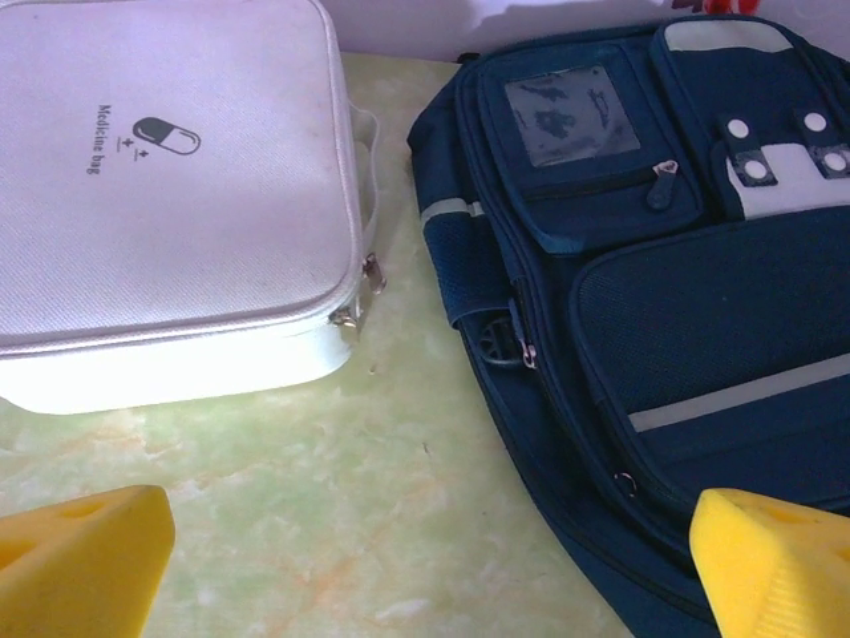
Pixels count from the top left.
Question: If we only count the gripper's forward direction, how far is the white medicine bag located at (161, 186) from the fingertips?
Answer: Something like 0.206 m.

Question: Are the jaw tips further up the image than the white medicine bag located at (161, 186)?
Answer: No.

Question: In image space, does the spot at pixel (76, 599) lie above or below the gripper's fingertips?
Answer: In the frame, the spot at pixel (76, 599) is below the gripper's fingertips.

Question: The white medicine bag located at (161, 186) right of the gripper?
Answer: No

